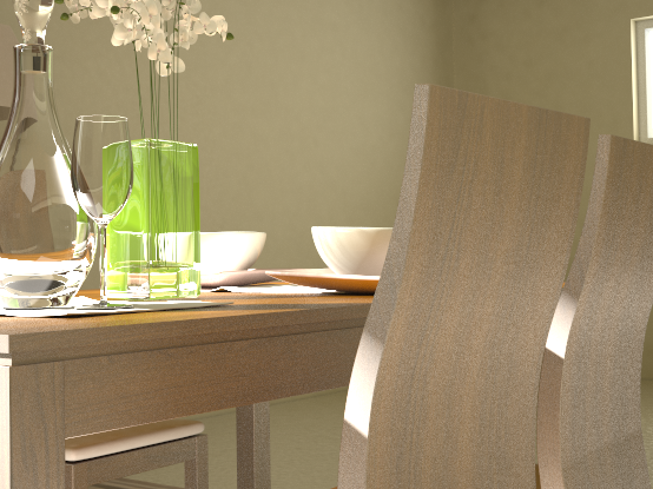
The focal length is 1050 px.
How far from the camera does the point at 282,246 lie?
20.0ft

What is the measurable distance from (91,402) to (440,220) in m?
0.38

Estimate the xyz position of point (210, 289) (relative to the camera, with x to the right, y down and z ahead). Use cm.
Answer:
(-22, 9, 201)

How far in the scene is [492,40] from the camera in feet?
24.5

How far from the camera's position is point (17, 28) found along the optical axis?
15.4 feet

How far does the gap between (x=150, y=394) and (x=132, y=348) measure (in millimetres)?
52

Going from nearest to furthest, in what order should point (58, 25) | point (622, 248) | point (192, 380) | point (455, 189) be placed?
1. point (455, 189)
2. point (192, 380)
3. point (622, 248)
4. point (58, 25)

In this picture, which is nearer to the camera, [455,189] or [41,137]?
[455,189]

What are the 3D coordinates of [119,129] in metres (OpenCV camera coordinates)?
(-0.25, -0.14, 1.27)

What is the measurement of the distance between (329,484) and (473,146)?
3028mm

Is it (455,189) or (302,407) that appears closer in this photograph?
(455,189)

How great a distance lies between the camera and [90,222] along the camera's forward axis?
134 centimetres

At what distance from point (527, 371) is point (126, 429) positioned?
50.5 inches

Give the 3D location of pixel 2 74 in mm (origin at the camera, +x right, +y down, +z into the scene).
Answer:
(-1241, -653, 4045)

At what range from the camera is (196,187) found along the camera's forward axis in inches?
67.0

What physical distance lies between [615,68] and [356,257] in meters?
5.69

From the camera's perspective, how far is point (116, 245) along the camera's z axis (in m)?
1.67

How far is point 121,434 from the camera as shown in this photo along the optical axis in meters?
2.29

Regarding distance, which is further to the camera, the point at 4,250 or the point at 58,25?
the point at 58,25

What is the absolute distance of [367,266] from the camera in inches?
65.4

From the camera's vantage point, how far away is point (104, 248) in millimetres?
1286

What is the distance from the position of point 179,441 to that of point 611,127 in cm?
518

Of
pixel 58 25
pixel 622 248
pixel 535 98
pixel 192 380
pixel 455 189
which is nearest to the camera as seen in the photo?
pixel 455 189
